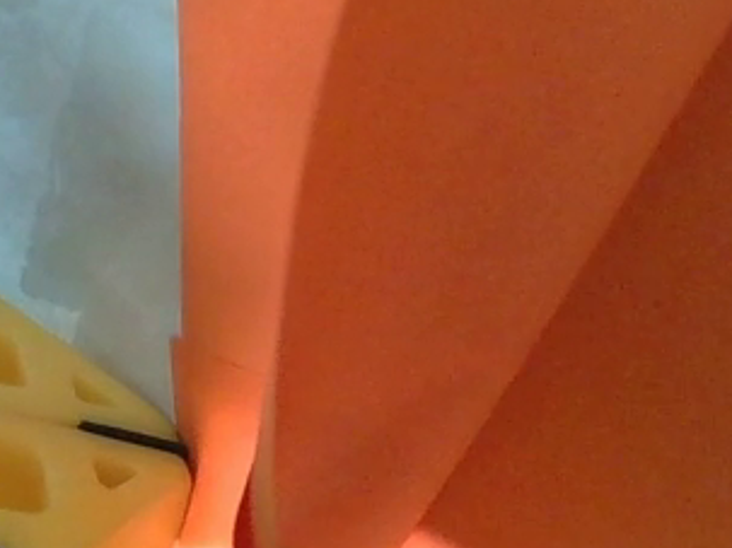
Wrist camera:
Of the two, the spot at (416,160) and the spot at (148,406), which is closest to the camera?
the spot at (416,160)

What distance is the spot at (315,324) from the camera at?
10.1 centimetres

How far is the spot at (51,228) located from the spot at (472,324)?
6.3 centimetres

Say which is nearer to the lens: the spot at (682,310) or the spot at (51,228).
the spot at (682,310)

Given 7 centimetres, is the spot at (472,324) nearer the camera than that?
no

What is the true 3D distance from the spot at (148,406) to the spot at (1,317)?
2.2 centimetres

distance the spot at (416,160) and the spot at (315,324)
2.2 centimetres

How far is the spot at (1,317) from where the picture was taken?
11.7 centimetres

